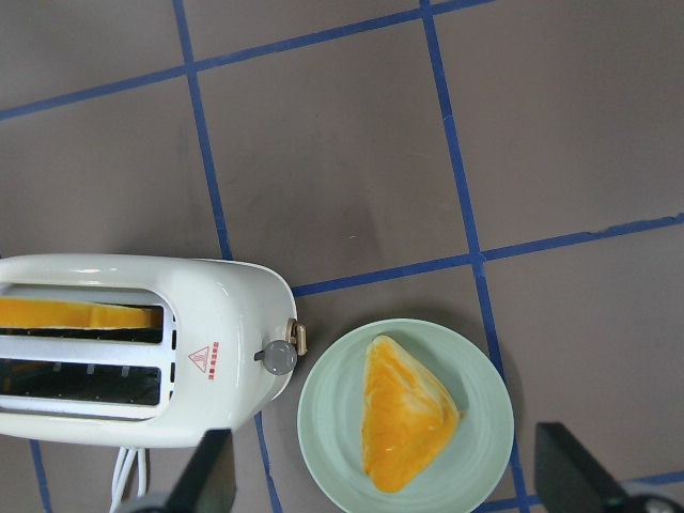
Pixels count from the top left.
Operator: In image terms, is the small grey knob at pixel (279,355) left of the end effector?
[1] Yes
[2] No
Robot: [1]
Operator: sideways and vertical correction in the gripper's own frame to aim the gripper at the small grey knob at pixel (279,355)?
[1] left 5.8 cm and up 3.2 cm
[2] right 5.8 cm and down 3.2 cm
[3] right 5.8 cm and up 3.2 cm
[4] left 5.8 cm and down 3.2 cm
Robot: [4]
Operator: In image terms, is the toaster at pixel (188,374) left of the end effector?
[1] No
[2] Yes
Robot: [2]
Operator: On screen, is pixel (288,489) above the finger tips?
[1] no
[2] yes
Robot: [1]
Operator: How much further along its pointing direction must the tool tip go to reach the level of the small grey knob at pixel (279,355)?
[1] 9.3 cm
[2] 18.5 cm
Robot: [2]
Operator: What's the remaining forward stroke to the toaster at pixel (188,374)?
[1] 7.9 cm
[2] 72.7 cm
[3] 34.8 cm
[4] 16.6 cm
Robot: [4]
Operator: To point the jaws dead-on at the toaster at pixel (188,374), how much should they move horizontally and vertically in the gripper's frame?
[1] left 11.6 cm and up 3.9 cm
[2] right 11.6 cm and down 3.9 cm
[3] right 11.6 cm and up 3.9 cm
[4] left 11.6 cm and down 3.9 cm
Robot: [4]
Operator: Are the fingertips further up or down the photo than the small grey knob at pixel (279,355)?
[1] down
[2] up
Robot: [1]
